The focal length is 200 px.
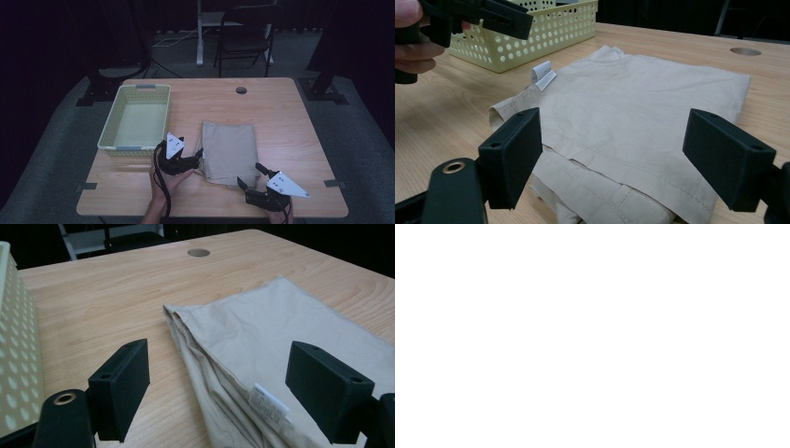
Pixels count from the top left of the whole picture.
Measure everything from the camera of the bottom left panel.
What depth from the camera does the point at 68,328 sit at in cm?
24.9

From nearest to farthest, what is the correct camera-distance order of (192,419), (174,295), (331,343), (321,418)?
(321,418) → (192,419) → (331,343) → (174,295)

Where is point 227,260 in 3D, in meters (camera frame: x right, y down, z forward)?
(0.062, -0.154, 0.412)

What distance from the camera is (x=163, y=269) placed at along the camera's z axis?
1.238 feet

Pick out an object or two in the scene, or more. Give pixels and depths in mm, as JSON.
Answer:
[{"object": "small white care label", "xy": [269, 406], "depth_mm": 128}]

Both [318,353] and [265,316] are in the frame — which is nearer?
[318,353]

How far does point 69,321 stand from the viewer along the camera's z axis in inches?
10.22

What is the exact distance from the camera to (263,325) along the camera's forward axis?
8.67 inches

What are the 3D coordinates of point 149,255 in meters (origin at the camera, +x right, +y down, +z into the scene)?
(-0.102, -0.171, 0.427)

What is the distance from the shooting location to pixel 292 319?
0.752 ft

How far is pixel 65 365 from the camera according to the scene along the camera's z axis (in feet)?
0.678

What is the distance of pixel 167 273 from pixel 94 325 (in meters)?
0.169

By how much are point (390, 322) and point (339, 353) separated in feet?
0.490

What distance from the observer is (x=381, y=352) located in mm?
195

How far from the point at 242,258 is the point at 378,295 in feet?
0.792

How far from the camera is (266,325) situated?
22.1 cm

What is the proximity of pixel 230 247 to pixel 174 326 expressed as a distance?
33.3 cm

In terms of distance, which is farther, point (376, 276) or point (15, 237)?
point (15, 237)
